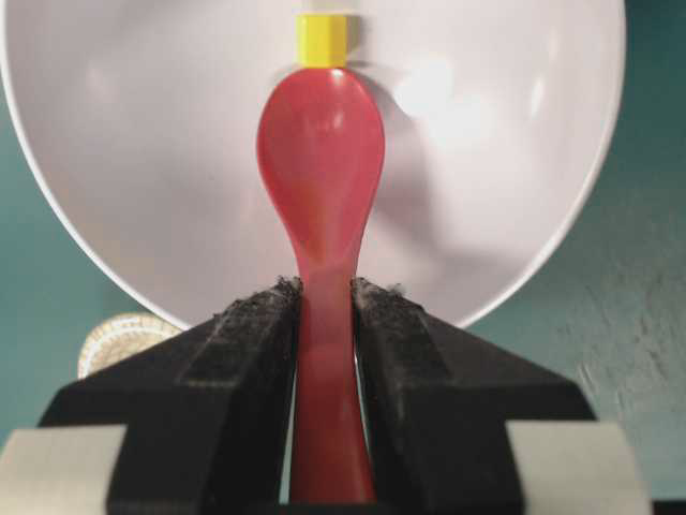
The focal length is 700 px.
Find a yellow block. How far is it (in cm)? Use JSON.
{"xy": [321, 40], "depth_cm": 20.9}
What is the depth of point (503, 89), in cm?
19.7
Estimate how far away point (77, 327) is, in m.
0.293
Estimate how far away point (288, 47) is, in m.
0.222
